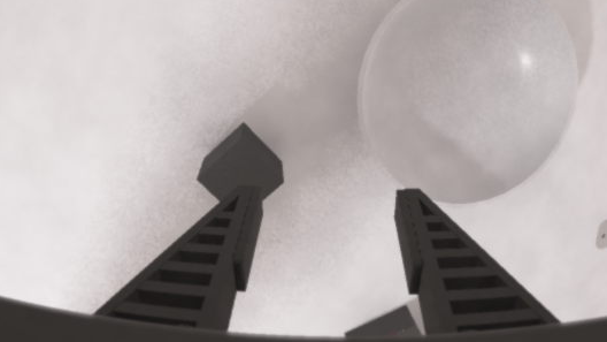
Prompt: Compare the spot at (x=598, y=252) and the block at (x=240, y=165): which is nearer the fingertips?
Response: block at (x=240, y=165)

